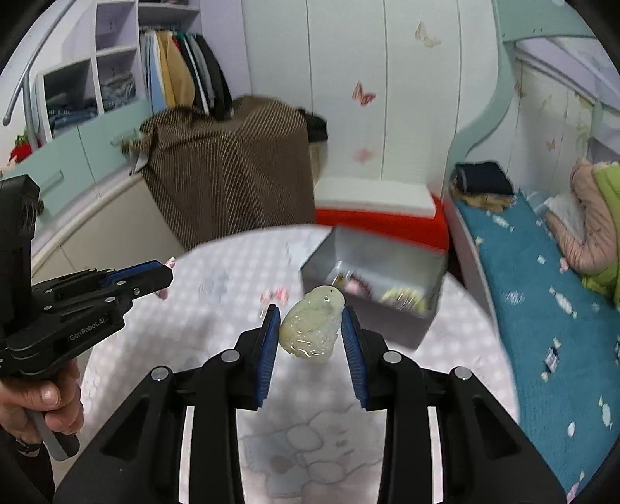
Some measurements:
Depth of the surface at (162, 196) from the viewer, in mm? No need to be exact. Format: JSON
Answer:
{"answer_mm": 805}
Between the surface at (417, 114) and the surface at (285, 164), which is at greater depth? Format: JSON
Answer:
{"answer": "surface at (417, 114)"}
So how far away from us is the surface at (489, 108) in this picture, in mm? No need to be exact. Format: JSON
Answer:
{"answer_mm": 821}
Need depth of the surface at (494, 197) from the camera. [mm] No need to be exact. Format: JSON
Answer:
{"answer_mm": 893}
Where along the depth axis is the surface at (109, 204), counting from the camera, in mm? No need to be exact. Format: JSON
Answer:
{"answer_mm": 598}
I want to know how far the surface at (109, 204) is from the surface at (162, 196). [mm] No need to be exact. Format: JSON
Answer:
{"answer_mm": 238}
